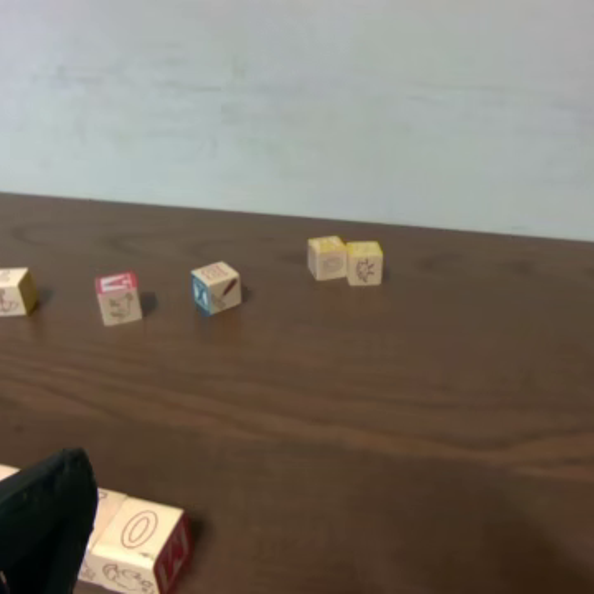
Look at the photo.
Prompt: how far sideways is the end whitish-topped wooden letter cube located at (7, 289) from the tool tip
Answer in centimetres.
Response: 27.0 left

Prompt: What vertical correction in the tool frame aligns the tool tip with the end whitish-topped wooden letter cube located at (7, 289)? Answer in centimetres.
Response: 9.8 down

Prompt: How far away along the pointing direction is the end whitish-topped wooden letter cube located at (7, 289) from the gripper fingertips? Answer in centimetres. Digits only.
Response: 30.8

